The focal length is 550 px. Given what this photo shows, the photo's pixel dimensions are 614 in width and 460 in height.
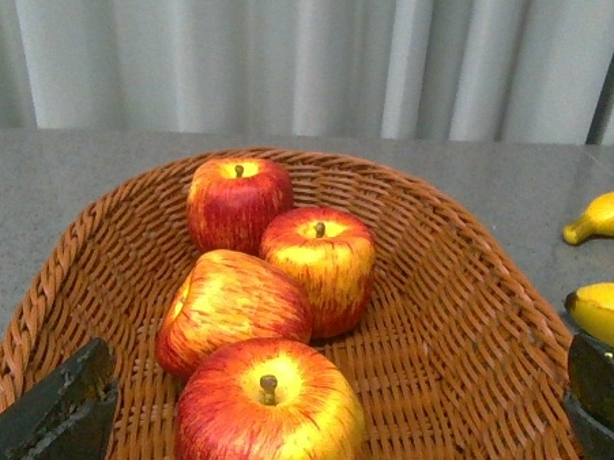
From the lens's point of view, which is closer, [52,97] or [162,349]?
[162,349]

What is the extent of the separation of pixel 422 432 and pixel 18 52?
61.5 cm

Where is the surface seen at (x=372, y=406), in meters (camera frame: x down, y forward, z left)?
(0.088, 0.272, -0.032)

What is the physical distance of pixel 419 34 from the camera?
0.590 metres

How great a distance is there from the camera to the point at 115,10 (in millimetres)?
602

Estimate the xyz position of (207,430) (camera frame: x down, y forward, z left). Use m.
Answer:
(0.066, 0.176, 0.033)

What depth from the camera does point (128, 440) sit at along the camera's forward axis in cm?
24.6

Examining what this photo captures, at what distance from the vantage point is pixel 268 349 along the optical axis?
0.209 meters

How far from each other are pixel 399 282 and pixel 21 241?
28.7 centimetres

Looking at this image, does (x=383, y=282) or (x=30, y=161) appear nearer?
(x=383, y=282)

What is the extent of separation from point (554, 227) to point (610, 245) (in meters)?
0.044

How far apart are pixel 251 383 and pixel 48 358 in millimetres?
98

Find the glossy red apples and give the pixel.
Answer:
(267, 440)

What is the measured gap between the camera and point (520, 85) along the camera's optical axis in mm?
654

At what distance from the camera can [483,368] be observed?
26.7 centimetres

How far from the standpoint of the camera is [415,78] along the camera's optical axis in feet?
2.022

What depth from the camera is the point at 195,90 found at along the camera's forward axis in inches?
24.10

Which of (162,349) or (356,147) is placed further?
(356,147)
